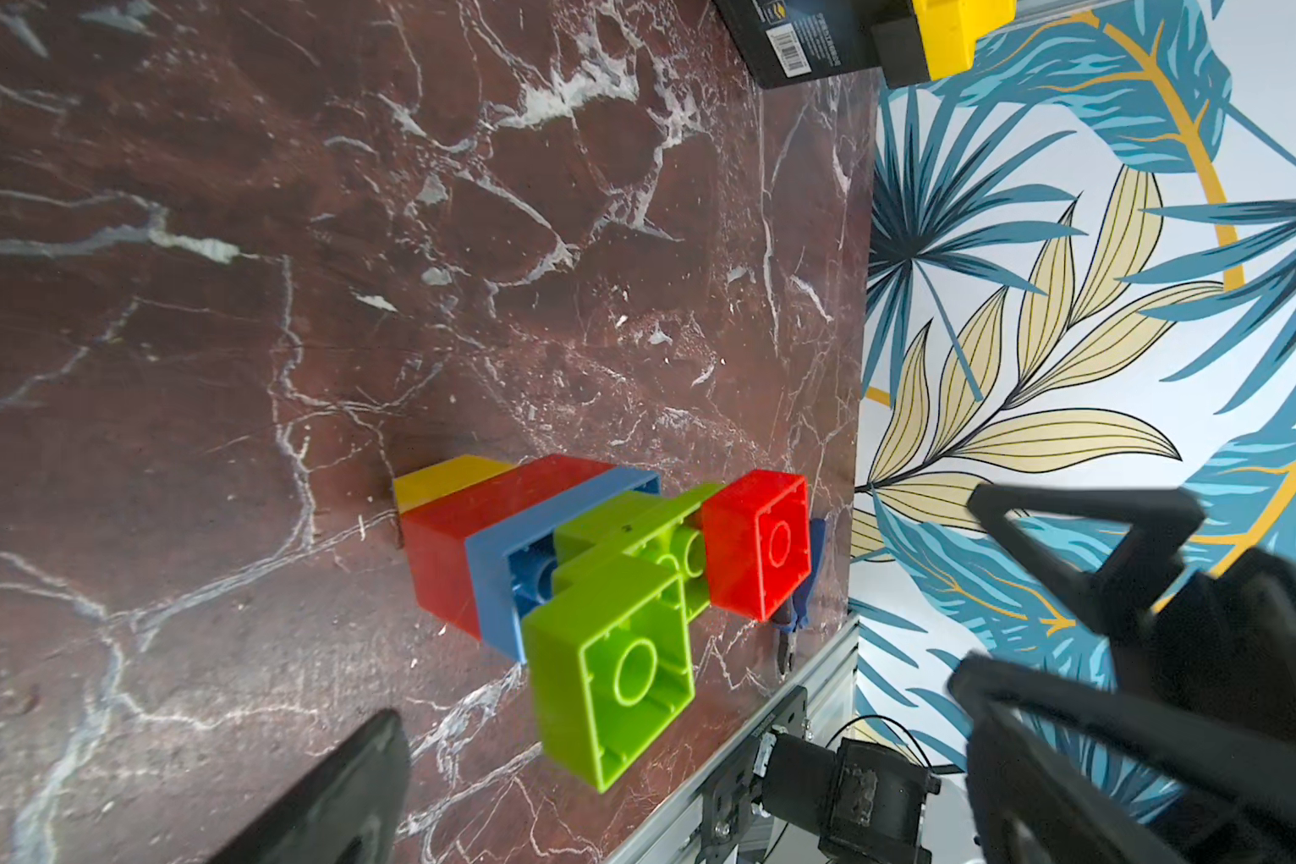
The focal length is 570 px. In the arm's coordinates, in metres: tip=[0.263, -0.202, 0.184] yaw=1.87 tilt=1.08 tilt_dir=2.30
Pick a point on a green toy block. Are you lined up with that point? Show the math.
Green toy block: pixel (580, 569)
Spot straight below the gripper: (553, 678)
Gap right in the image ≈ 0.026 m
Gap up in the image ≈ 0.010 m
Image right, in the arm's axes = (cos(yaw), sin(yaw)) = (cos(1.87), sin(1.87)) = (-0.295, 0.956)
Image up, in the arm's axes = (-sin(yaw), cos(yaw)) = (-0.956, -0.295)
Move = gap right × image right + gap up × image up = 0.026 × (-0.295, 0.956) + 0.010 × (-0.956, -0.295) = (-0.017, 0.022) m
Target = tip + move = (0.263, -0.202) + (-0.017, 0.022) = (0.246, -0.180) m
Length of the move = √((-0.017)² + 0.022²) = 0.028 m
Lined up (within 0.02 m)? 0.028 ≥ 0.02, so no
